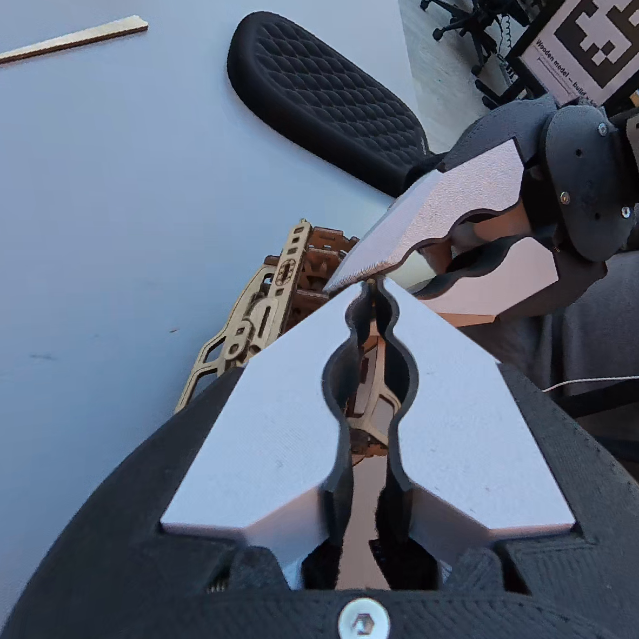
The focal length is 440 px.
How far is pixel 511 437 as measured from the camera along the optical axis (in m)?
0.07

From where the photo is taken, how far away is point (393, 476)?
71 millimetres

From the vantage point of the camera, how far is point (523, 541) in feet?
0.19

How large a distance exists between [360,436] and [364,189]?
0.773 feet

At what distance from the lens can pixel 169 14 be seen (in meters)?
0.31

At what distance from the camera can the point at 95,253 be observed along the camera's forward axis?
0.663 feet

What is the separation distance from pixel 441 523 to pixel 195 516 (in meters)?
0.04

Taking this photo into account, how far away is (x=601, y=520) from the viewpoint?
0.06m

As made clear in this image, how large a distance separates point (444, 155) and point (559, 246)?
0.07 meters

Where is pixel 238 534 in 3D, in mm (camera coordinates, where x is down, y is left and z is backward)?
(32, 11, -66)

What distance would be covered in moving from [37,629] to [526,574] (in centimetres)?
6.2

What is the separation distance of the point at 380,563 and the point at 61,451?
0.454 ft

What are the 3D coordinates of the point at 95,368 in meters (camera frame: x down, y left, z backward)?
(0.019, 0.083, -0.179)

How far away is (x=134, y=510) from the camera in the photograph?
72mm

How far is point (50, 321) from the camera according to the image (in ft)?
0.59

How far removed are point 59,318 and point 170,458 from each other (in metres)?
0.13

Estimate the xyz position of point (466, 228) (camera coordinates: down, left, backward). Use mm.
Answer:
(-47, -78, -218)

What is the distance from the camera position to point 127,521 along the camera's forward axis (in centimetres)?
7.0
